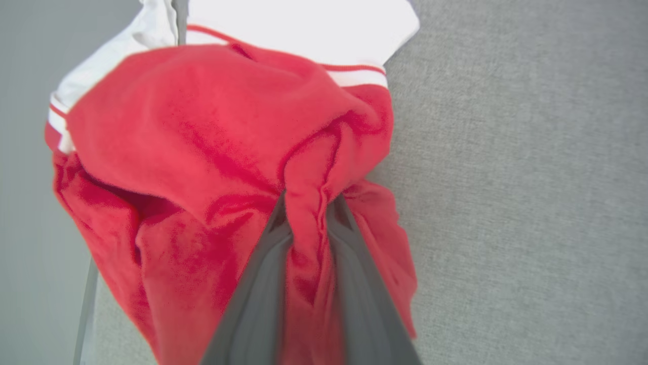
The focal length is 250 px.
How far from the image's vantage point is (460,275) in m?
0.142

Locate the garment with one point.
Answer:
(202,142)

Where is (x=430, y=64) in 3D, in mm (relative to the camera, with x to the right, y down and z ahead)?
(65, -66, 147)

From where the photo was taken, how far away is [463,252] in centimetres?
14.2

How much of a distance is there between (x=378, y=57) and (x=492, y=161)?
90mm

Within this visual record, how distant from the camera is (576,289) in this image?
0.134m

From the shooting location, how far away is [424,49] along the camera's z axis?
0.148 m

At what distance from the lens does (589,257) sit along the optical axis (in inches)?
5.27

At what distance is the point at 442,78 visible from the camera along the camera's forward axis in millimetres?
146

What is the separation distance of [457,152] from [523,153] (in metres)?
0.038

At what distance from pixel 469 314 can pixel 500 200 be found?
69mm

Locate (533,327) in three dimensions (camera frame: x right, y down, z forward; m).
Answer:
(0.123, 0.089, 0.137)

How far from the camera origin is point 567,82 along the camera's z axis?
13.9cm

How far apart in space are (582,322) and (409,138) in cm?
14.9

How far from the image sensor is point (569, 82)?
139 mm
